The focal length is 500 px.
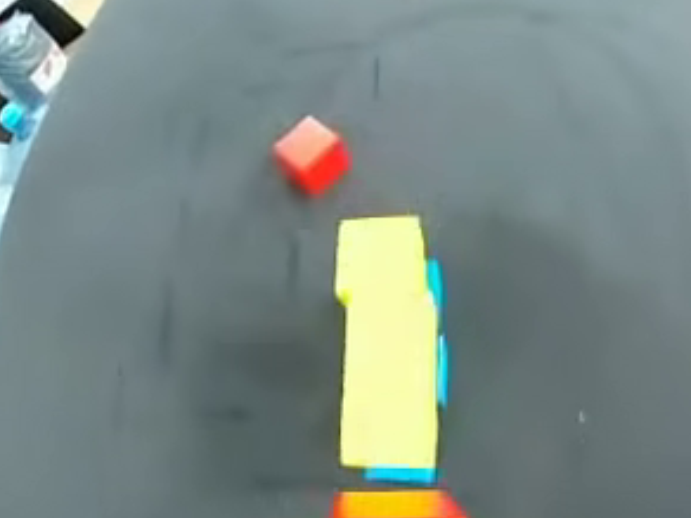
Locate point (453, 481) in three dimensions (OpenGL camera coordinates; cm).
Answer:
(5.3, -11.0, -22.5)

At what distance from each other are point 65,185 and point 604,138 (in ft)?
1.36

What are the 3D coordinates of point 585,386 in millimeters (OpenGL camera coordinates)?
(123, -63, -229)

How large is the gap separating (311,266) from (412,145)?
0.330 feet

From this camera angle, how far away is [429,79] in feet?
1.09

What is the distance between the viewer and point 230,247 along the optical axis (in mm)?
310

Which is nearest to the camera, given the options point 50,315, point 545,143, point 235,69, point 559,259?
point 559,259

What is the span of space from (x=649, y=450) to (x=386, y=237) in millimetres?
175

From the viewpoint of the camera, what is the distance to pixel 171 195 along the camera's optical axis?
0.34 m

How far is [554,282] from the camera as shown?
0.26 meters

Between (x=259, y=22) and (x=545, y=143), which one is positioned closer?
(x=545, y=143)

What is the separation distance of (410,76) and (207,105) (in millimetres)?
156

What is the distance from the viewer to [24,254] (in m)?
0.36

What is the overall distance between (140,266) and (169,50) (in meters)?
0.22

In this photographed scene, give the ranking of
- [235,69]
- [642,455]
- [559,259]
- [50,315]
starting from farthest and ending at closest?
[235,69], [50,315], [559,259], [642,455]

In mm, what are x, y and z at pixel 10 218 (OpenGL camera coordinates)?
(-309, 51, -386)

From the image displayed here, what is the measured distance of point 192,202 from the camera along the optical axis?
33.3cm

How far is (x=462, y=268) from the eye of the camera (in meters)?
0.27

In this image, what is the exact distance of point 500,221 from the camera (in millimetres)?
277

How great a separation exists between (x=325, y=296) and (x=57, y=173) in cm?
28.7

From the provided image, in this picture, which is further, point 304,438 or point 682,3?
point 682,3

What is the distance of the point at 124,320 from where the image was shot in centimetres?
30.8

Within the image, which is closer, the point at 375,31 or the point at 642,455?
the point at 642,455
